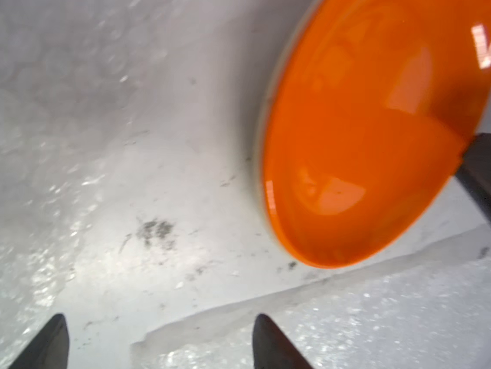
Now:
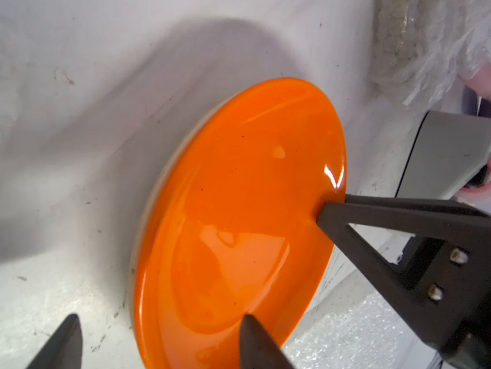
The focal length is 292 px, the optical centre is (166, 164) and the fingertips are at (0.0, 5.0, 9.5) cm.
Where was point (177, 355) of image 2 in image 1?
[296, 214]
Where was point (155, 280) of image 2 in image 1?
[287, 118]
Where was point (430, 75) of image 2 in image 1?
out of view
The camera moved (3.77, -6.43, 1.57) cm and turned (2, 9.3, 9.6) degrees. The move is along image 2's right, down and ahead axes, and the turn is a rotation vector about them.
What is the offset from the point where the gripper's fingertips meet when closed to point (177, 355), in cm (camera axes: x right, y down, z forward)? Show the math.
Same point in image 1: (296, 214)
Lens distortion: small
Without the rotation = (296, 214) rotated by (-2, -9.3, -9.6) degrees = (250, 204)
Shift in y = 204 - 355 = -151 px
Pixels from centre = 204 - 164 = 40 px
Depth = (focal length · move down - pixels from centre · move ahead) / shift = (292 · (-6.43) - 40 · 1.57) / (-151) = (-1877.56 - 62.8) / (-151) = -1940.36 / (-151) = 12.9 cm
Right of the camera ≈ 0.5 cm
Down from the camera ≈ 7.9 cm
From the fingertips = (right, down, depth) - fingertips = (0.5, 7.9, 12.9) - (0.0, 5.0, 9.5) = (0.5, 2.9, 3.4) cm
If I closed now, would that point be between the fingertips? no
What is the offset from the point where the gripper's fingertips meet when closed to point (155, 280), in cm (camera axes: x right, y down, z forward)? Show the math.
Same point in image 1: (287, 118)
Lens distortion: small
Without the rotation = (287, 118) rotated by (-2, -9.3, -9.6) degrees = (226, 116)
Shift in y = 116 - 280 = -164 px
Pixels from centre = 116 - 164 = -48 px
Depth = (focal length · move down - pixels from centre · move ahead) / shift = (292 · (-6.43) - (-48) · 1.57) / (-164) = (-1877.56 - (-75.36)) / (-164) = -1802.2 / (-164) = 11.0 cm
Right of the camera ≈ -0.4 cm
Down from the camera ≈ 4.1 cm
From the fingertips = (right, down, depth) - fingertips = (-0.4, 4.1, 11.0) - (0.0, 5.0, 9.5) = (-0.4, -0.9, 1.5) cm
If I closed now, would that point be between the fingertips? no
